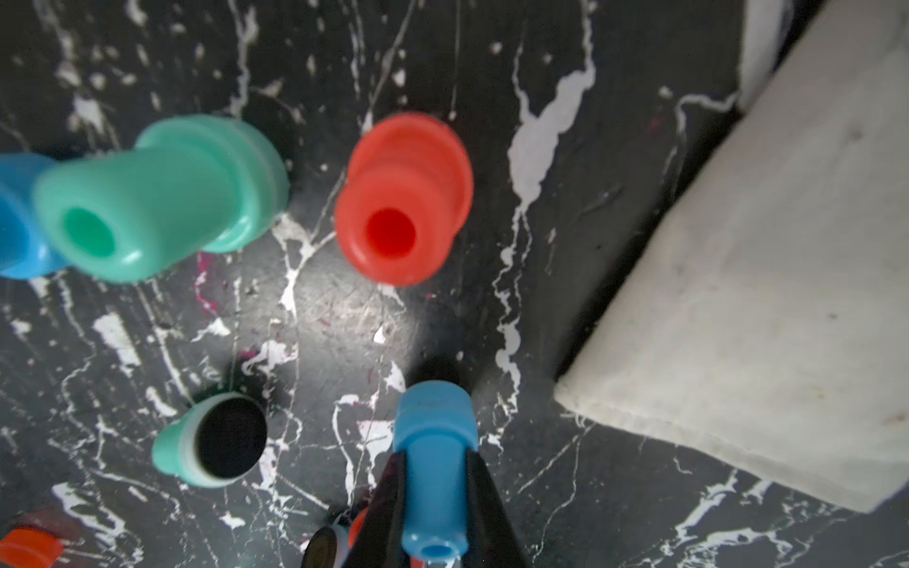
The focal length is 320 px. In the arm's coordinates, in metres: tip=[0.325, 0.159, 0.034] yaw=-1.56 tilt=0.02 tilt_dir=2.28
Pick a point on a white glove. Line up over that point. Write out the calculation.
White glove: pixel (738, 295)
Spot straight below the gripper: (443, 468)
Gap right in the picture ≈ 0.079 m
Gap up in the picture ≈ 0.049 m
Picture right, in the arm's axes = (cos(yaw), sin(yaw)) = (cos(-1.56), sin(-1.56)) = (0.011, -1.000)
Picture up, in the arm's axes = (-sin(yaw), cos(yaw)) = (1.000, 0.011)
Move = gap right * picture right + gap up * picture up = 0.079 * (0.011, -1.000) + 0.049 * (1.000, 0.011) = (0.050, -0.078) m
Goal = tip + move = (0.325, 0.159) + (0.050, -0.078) = (0.375, 0.081) m
Length of the move = sqrt(0.050^2 + (-0.078)^2) = 0.093 m
Lined up to begin with (within 0.02 m)? 0.093 >= 0.02, so no
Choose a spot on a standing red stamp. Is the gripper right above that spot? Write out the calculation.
Standing red stamp: pixel (404, 197)
Spot straight below the gripper: (443, 468)
Gap right in the picture ≈ -0.006 m
Gap up in the picture ≈ 0.079 m
Picture right, in the arm's axes = (cos(yaw), sin(yaw)) = (cos(-1.56), sin(-1.56)) = (0.011, -1.000)
Picture up, in the arm's axes = (-sin(yaw), cos(yaw)) = (1.000, 0.011)
Move = gap right * picture right + gap up * picture up = -0.006 * (0.011, -1.000) + 0.079 * (1.000, 0.011) = (0.079, 0.007) m
Goal = tip + move = (0.325, 0.159) + (0.079, 0.007) = (0.404, 0.166) m
Length of the move = sqrt(0.079^2 + 0.007^2) = 0.079 m
Lined up (within 0.02 m)? 0.079 >= 0.02, so no
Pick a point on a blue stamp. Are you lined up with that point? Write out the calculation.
Blue stamp: pixel (435, 418)
Spot straight below the gripper: (443, 468)
Gap right in the picture ≈ -0.003 m
Gap up in the picture ≈ 0.015 m
Picture right, in the arm's axes = (cos(yaw), sin(yaw)) = (cos(-1.56), sin(-1.56)) = (0.011, -1.000)
Picture up, in the arm's axes = (-sin(yaw), cos(yaw)) = (1.000, 0.011)
Move = gap right * picture right + gap up * picture up = -0.003 * (0.011, -1.000) + 0.015 * (1.000, 0.011) = (0.015, 0.003) m
Goal = tip + move = (0.325, 0.159) + (0.015, 0.003) = (0.340, 0.162) m
Length of the move = sqrt(0.015^2 + 0.003^2) = 0.015 m
Lined up (within 0.02 m)? 0.015 < 0.02, so yes
